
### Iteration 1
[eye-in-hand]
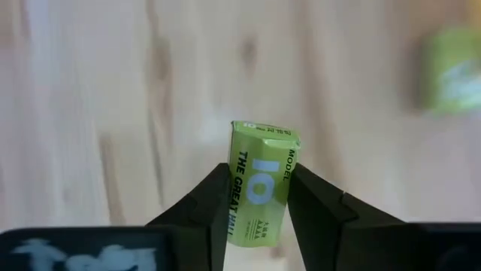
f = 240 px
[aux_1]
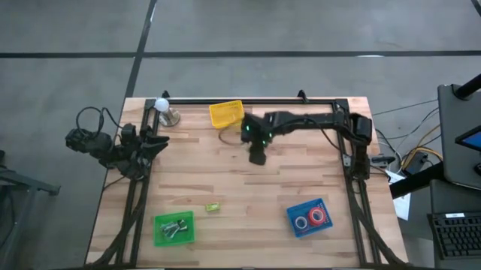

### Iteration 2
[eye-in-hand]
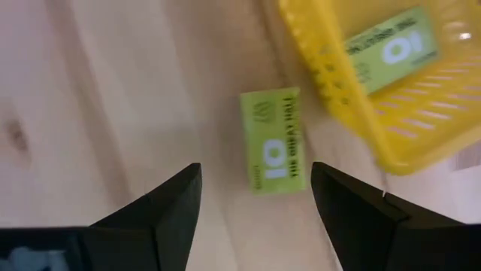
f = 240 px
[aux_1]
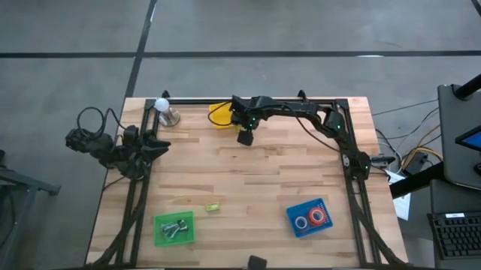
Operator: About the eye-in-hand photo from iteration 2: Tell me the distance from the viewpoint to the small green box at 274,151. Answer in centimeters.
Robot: 12.3
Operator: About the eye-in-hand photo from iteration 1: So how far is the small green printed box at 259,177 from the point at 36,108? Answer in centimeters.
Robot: 20.1
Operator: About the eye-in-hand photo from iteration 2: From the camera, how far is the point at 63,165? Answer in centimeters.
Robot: 13.5
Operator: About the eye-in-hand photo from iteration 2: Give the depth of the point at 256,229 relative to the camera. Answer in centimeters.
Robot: 14.5
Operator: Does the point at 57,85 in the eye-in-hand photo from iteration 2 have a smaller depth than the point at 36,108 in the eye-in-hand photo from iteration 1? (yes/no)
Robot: Yes
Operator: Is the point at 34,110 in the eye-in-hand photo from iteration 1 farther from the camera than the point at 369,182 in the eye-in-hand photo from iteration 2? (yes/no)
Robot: Yes
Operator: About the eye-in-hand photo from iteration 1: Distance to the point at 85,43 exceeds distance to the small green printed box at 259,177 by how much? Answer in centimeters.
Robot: 9.8
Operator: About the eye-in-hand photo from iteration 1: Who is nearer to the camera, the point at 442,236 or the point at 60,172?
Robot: point at 442,236
